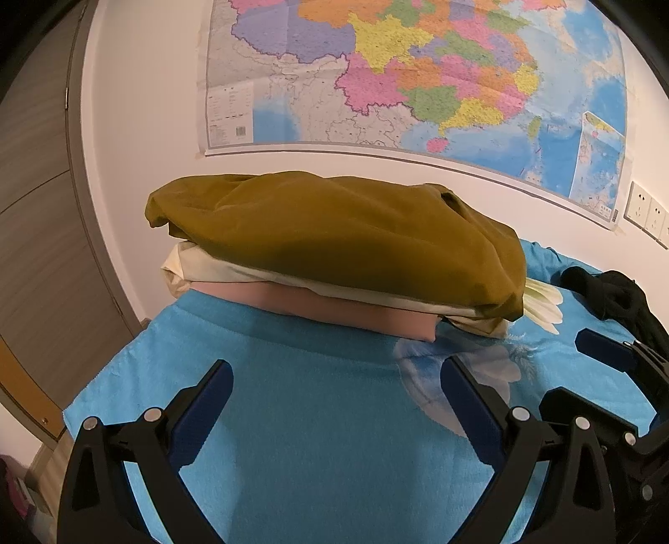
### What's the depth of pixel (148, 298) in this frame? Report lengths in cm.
About 100.8 cm

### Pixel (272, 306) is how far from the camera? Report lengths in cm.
About 27.5 cm

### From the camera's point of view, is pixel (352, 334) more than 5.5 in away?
Yes

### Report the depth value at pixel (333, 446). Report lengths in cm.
About 16.8 cm

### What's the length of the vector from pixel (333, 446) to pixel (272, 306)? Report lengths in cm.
About 16.0 cm

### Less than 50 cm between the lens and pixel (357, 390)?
Yes

